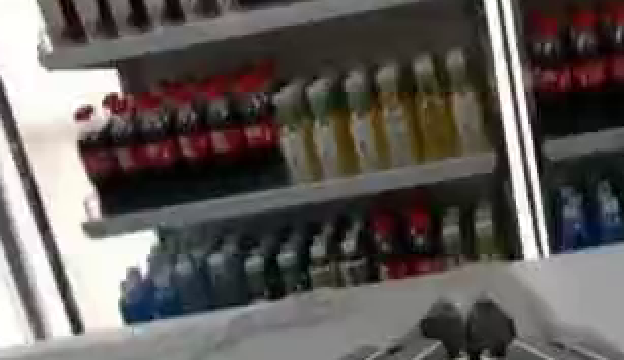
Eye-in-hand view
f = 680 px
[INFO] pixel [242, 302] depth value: 1.53 m
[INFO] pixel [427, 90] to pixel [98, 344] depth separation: 0.69 m
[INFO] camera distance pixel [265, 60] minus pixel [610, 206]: 0.43 m
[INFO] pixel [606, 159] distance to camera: 1.46 m
